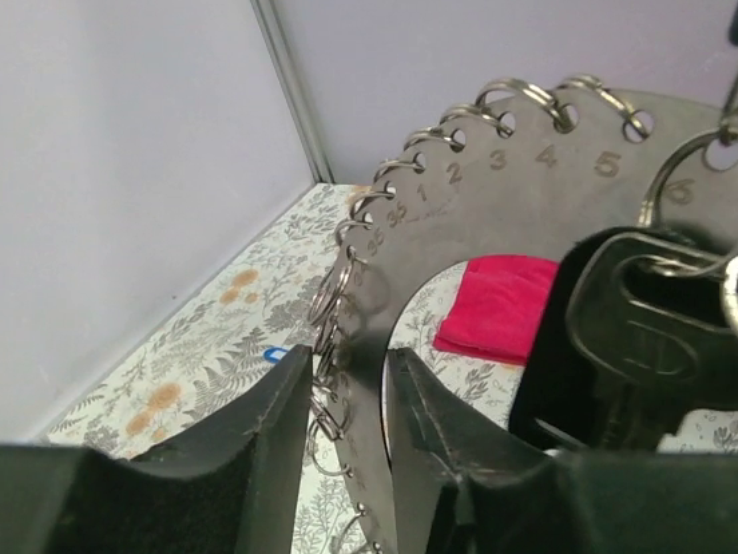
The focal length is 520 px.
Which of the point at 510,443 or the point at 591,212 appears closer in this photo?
the point at 510,443

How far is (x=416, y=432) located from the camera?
86 mm

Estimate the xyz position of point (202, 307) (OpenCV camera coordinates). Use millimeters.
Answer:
(-234, 42, 724)

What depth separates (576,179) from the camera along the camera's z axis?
100 mm

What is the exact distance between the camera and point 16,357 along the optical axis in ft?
1.953

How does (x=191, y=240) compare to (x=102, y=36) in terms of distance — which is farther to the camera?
(x=191, y=240)

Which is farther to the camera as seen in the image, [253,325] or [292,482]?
[253,325]

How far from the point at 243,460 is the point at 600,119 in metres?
0.085

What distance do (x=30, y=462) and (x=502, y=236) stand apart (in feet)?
0.320

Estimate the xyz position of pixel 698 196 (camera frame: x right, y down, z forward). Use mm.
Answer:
(57, -14, 91)

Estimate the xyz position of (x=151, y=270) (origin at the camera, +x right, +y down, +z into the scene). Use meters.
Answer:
(-0.307, -0.008, 0.727)

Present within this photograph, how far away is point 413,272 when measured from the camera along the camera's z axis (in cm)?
12.8

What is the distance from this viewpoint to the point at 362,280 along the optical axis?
13.4 cm

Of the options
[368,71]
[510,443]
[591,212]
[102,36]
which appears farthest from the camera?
[368,71]

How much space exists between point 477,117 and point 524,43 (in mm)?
629

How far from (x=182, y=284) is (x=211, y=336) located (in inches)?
5.87

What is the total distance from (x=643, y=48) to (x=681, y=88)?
63 mm

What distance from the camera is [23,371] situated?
23.81 inches

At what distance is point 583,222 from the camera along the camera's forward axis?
0.333 ft

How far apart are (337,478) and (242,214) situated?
0.515 m

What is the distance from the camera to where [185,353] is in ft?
2.135

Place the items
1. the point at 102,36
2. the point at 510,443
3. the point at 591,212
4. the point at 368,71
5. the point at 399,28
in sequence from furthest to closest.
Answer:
the point at 368,71 → the point at 399,28 → the point at 102,36 → the point at 591,212 → the point at 510,443

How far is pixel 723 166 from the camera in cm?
8.8
